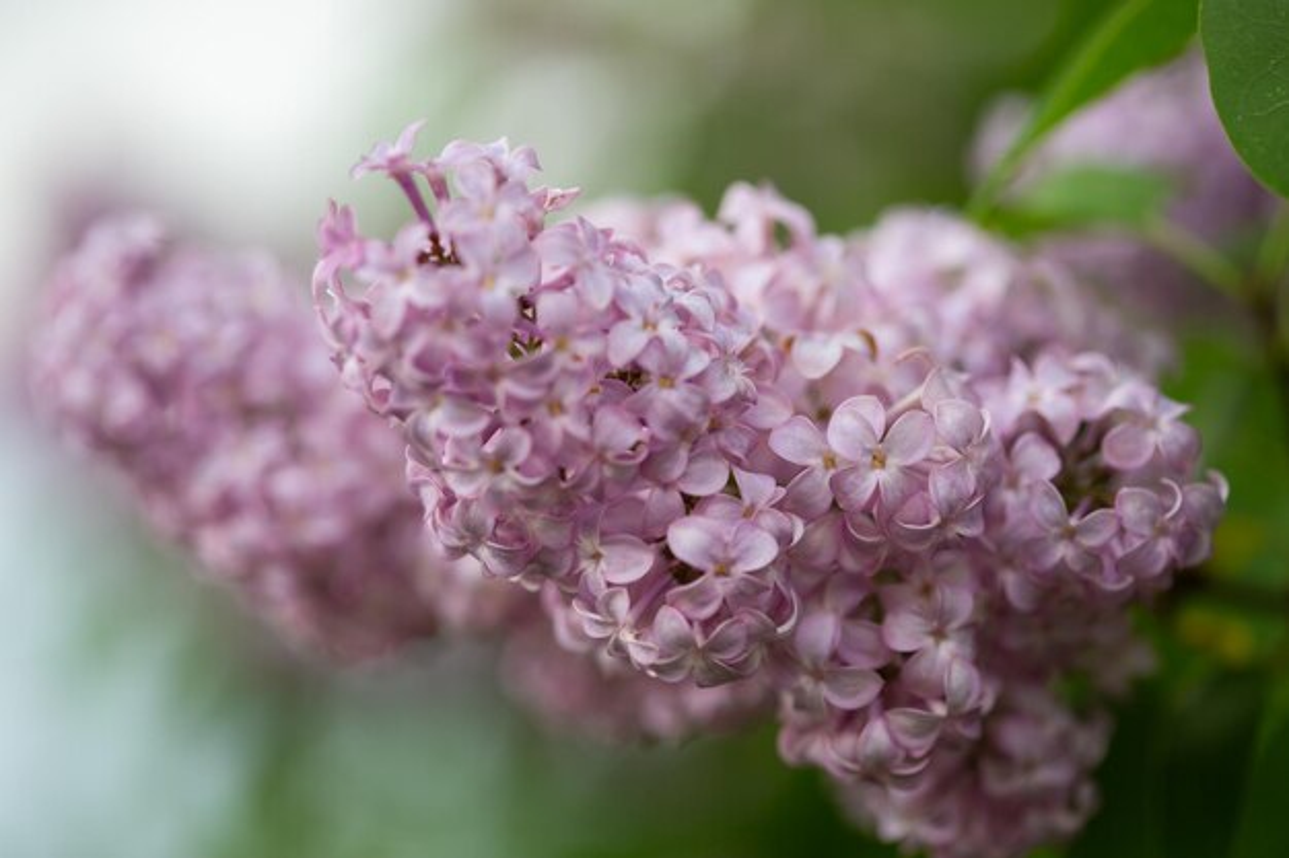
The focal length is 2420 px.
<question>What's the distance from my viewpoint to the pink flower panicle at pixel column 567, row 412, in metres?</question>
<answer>about 0.287 meters</answer>
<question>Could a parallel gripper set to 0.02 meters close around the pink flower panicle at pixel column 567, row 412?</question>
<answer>no</answer>
